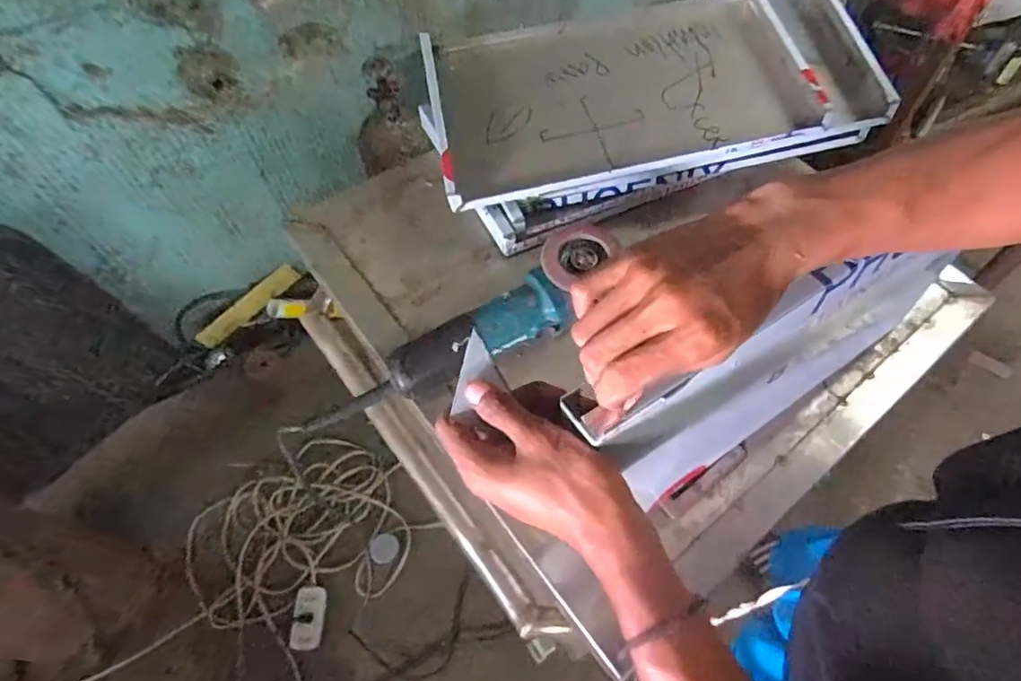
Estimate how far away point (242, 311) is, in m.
1.439
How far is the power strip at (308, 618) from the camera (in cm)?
122.8
